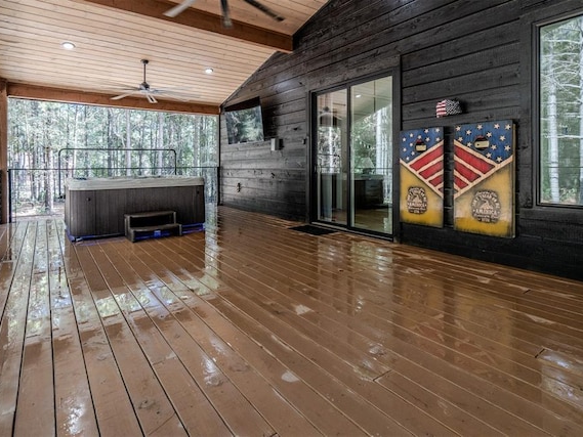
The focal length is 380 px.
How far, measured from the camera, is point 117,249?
4143 millimetres

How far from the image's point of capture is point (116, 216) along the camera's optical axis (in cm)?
488

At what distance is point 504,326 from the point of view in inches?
81.9

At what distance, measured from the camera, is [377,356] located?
176cm

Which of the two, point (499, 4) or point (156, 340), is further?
point (499, 4)

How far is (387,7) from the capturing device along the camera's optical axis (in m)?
4.41

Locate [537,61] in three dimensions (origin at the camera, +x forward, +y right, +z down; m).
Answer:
(3.12, 2.03, -1.29)

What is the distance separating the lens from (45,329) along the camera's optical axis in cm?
206

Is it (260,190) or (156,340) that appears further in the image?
(260,190)

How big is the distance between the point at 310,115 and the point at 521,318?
4306 mm

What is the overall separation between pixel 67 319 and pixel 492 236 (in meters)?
3.46

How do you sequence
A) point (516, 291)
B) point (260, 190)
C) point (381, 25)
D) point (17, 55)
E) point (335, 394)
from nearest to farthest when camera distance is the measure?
point (335, 394)
point (516, 291)
point (381, 25)
point (17, 55)
point (260, 190)

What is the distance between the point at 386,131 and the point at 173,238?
2946 mm

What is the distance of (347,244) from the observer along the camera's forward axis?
4.43 meters

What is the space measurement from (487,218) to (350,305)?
1.88 m

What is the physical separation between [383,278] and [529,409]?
66.5 inches

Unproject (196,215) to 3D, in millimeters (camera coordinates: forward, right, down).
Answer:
(5487, -1391, -45)

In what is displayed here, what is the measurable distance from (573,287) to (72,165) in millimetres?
13574

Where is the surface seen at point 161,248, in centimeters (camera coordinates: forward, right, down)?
(419, -145, 33)

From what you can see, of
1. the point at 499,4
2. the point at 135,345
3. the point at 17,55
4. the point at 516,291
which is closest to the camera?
the point at 135,345

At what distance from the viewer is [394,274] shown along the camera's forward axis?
3143 millimetres

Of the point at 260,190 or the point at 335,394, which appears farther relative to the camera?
the point at 260,190

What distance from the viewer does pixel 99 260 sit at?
11.9ft
